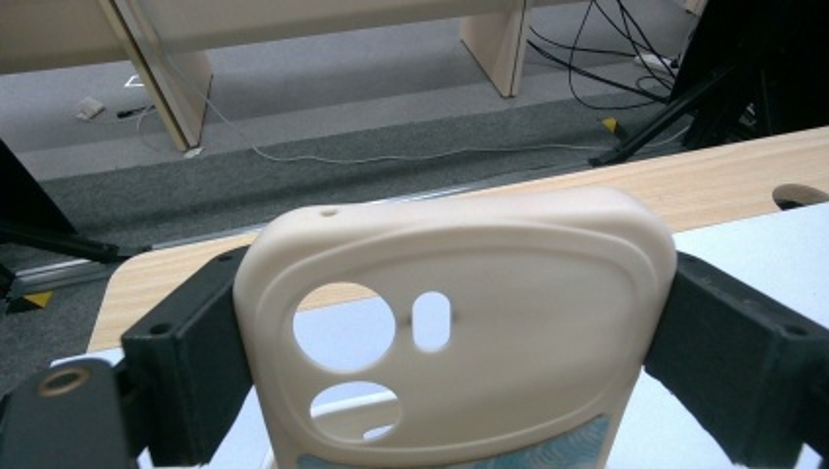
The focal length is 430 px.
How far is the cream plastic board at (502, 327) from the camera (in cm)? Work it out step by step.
Real size ≈ 8.0 cm
Edges: (241, 329), (654, 326)
Size in the image = √((654 − 241)² + (329 − 326)²) = 413 px
Distance from the camera = focal length × real size ÷ size in the image = 430 × 8.0 ÷ 413 = 8.3 cm
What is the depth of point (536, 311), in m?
0.08
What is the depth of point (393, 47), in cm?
199.4
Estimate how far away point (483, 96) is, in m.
1.68
